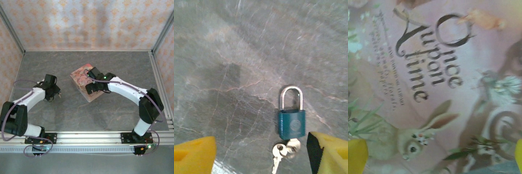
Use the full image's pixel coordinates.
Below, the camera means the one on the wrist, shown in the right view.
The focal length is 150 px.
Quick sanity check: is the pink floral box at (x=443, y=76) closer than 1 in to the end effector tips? no
